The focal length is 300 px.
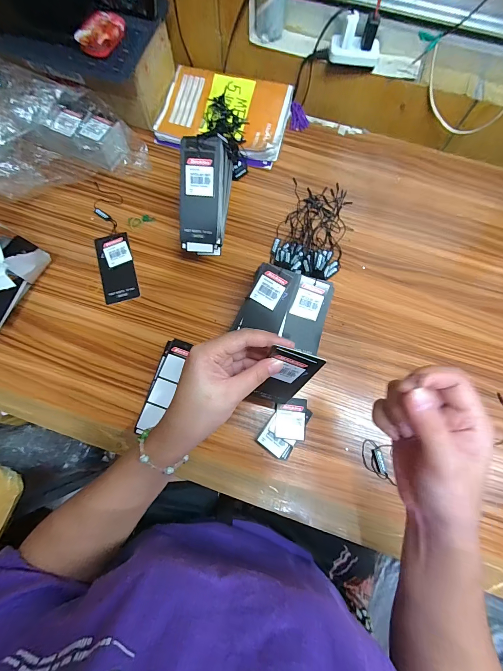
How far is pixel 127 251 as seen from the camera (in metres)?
0.44

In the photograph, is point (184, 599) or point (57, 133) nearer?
point (184, 599)

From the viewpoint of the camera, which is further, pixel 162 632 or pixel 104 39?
pixel 104 39

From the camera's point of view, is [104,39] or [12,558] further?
[104,39]

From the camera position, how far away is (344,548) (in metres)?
0.42

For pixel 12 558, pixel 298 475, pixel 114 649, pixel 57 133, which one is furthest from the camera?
pixel 57 133

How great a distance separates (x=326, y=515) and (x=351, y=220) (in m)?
0.42

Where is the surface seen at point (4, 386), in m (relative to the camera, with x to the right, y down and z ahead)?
(-0.318, 0.066, 0.381)

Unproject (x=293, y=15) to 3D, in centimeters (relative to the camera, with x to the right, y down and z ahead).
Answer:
(6.5, -49.4, 45.6)

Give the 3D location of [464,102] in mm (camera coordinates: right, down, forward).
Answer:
(326, -356, 452)

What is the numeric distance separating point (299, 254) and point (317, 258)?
2.7 centimetres

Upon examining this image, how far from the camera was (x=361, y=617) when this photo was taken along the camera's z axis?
403 mm

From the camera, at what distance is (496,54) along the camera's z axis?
1.432ft

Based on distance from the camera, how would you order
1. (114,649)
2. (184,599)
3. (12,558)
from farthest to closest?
(12,558) > (184,599) > (114,649)

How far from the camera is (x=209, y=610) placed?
0.22m

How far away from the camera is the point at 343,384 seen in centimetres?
39.4

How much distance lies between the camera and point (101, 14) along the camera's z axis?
39.2 cm

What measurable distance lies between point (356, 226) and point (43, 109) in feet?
1.62

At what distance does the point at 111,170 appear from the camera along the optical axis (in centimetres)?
47.9

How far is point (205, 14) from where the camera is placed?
0.45m

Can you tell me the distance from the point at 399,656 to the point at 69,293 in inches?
21.61

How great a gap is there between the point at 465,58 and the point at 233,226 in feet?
1.43

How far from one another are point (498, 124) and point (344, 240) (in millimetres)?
315
